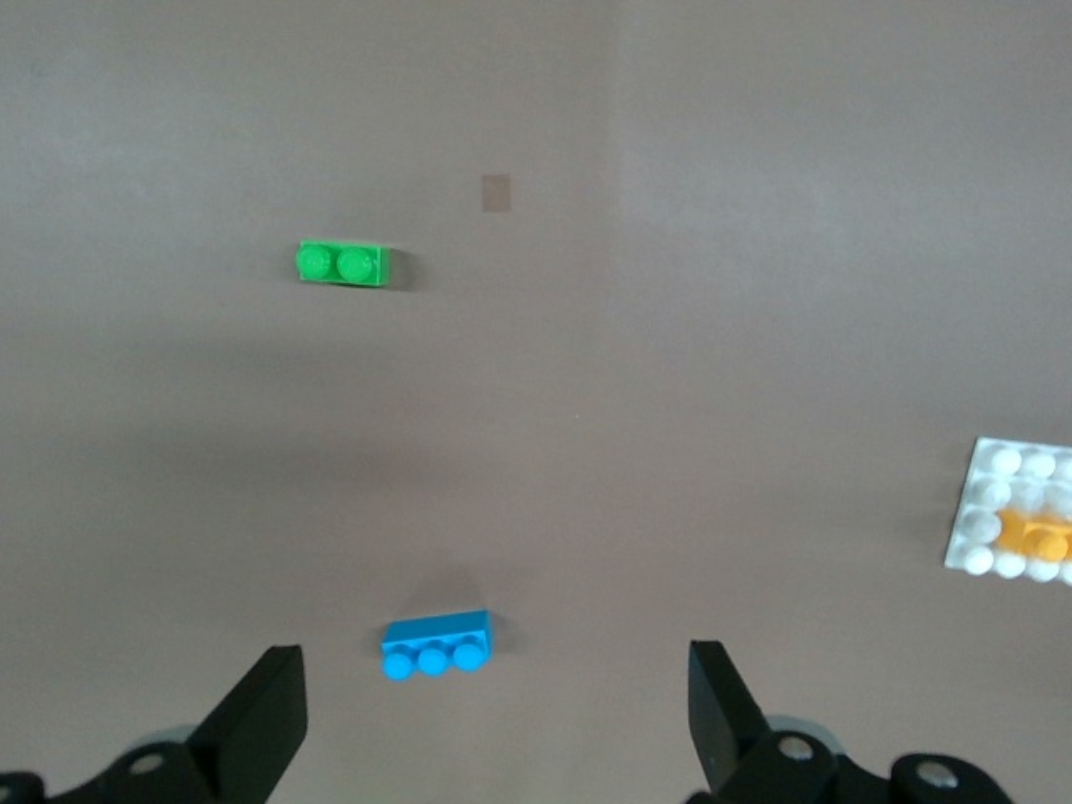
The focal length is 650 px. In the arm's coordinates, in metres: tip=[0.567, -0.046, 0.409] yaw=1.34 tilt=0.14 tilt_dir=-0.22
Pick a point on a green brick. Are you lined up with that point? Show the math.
Green brick: at (337, 263)
Spot straight below the gripper: (528, 374)
Offset right in the image ≈ -0.149 m
Offset up in the image ≈ 0.099 m
Image right, in the arm's axes = (cos(yaw), sin(yaw)) = (cos(1.34), sin(1.34)) = (0.229, 0.973)
Image up, in the arm's axes = (-sin(yaw), cos(yaw)) = (-0.973, 0.229)
Move = offset right × image right + offset up × image up = -0.149 × (0.229, 0.973) + 0.099 × (-0.973, 0.229) = (-0.130, -0.122) m
Goal = tip + move = (0.567, -0.046) + (-0.130, -0.122) = (0.437, -0.168) m
Length of the move = √((-0.130)² + (-0.122)²) = 0.178 m
Lined up (within 0.02 m)? 0.178 ≥ 0.02, so no
